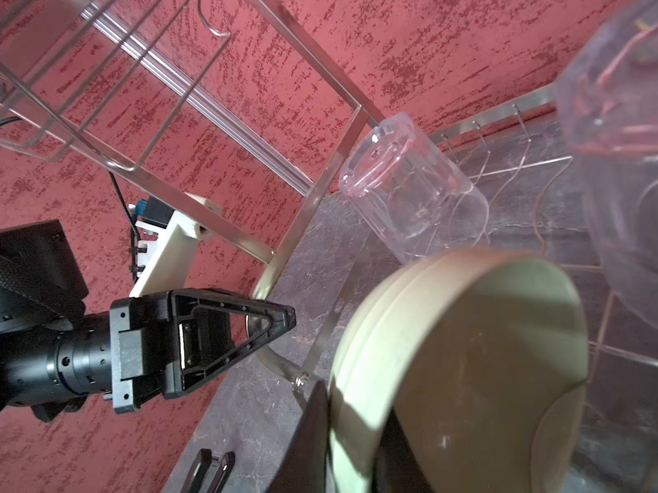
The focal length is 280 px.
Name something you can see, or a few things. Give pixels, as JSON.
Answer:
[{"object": "pale green bowl", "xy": [466, 362]}]

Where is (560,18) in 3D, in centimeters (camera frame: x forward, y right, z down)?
(22.4, 20.1, -18.5)

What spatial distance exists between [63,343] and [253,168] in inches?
22.26

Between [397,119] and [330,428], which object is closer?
[330,428]

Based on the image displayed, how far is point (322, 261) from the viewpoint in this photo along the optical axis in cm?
53.2

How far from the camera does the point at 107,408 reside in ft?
1.915

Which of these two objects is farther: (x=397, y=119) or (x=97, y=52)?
(x=97, y=52)

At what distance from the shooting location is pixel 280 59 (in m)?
0.434

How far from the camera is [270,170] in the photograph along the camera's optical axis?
2.416ft

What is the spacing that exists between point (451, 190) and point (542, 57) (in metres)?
0.192

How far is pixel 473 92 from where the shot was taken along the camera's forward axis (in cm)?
31.9

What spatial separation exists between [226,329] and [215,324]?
1.2 centimetres

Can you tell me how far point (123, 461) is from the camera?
597 mm

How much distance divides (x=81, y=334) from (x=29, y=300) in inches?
1.41

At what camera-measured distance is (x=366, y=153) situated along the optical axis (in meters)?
0.203

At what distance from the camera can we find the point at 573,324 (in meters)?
0.104

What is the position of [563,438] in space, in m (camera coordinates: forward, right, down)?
(0.112, 0.098, 0.075)
